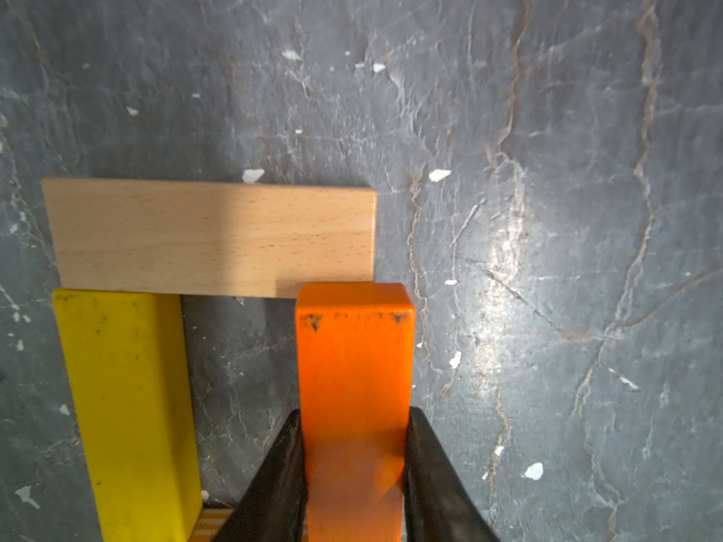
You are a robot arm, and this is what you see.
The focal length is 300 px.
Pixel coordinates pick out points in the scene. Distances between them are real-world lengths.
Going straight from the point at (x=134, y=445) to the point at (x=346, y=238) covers 9 centimeters.
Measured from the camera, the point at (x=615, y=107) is 9 centimeters away.
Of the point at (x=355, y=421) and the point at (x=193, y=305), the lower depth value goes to the point at (x=355, y=421).
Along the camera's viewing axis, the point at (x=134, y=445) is 10 centimeters out.
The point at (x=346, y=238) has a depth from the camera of 8 centimeters.
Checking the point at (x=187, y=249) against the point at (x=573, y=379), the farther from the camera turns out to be the point at (x=573, y=379).
